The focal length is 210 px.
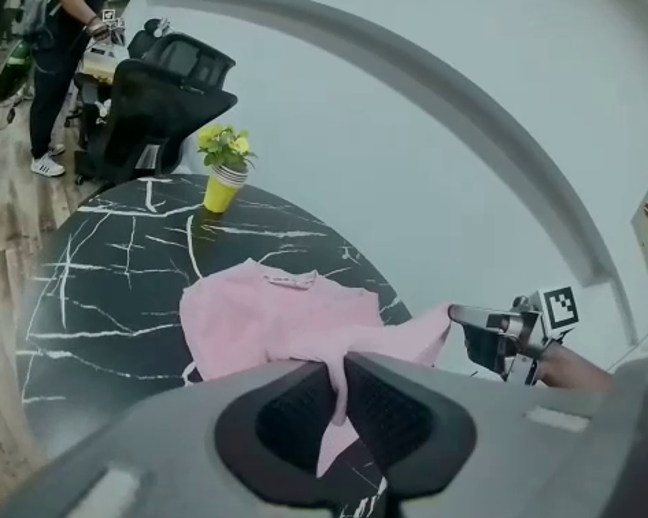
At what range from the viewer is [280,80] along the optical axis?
0.893 metres

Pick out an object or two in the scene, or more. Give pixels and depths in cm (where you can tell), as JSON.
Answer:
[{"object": "person", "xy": [70, 29]}, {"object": "potted plant", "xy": [223, 170], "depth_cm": 34.3}, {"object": "black office chair", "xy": [159, 100]}]

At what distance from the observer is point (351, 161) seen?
90.4 cm

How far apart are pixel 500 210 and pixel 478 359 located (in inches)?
31.49

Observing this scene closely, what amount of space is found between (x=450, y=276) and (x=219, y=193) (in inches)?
38.68

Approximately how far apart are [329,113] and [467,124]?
637 millimetres

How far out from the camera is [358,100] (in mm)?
806

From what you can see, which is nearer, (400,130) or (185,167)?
(400,130)

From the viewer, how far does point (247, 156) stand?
1.198 feet

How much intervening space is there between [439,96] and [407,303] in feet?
3.280

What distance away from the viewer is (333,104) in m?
0.850

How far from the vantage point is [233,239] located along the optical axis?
38.7 centimetres

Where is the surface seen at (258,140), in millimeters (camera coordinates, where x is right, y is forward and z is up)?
(-375, 1042, 664)

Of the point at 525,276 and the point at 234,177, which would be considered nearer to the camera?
the point at 234,177

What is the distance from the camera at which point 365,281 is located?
59.7 centimetres

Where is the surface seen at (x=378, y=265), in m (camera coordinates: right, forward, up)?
(0.273, 1.008, -0.031)

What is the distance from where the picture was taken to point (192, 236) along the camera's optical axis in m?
0.324

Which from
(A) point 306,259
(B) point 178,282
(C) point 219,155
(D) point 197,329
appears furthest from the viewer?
(A) point 306,259
